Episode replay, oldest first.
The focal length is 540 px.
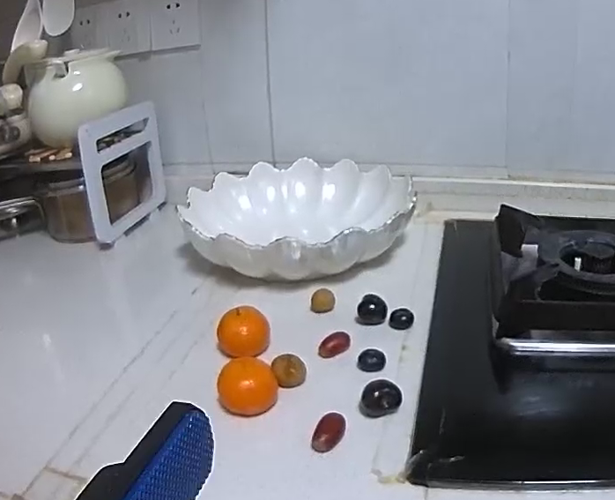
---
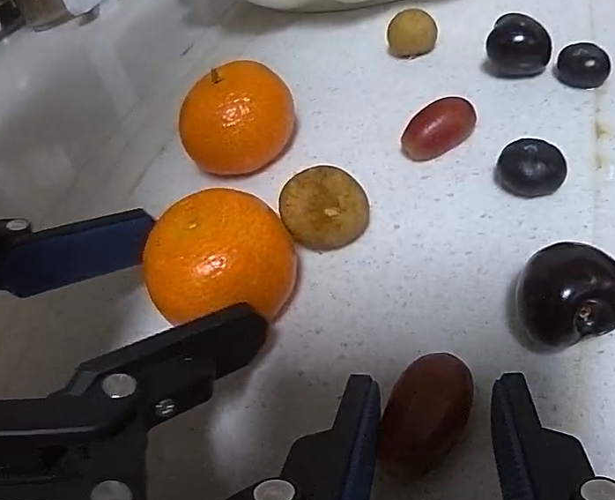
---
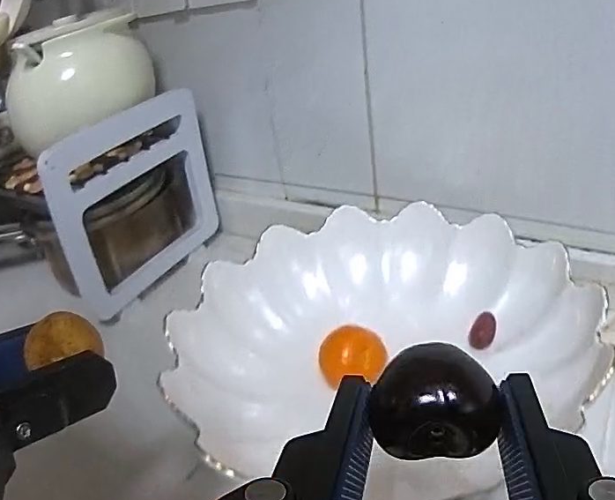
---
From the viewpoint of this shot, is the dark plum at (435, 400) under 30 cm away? Yes
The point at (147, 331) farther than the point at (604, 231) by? My estimate is 9.0 cm.
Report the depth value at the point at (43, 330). 16.0 cm, roughly.
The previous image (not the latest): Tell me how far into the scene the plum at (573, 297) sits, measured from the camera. I'd say 11.5 cm.
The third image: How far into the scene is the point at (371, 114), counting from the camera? I'd estimate 45.1 cm.
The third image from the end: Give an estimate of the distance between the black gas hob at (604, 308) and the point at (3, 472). It's about 49.2 cm.
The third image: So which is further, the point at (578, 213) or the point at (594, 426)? My answer is the point at (578, 213).
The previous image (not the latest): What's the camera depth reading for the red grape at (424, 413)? About 11.4 cm.
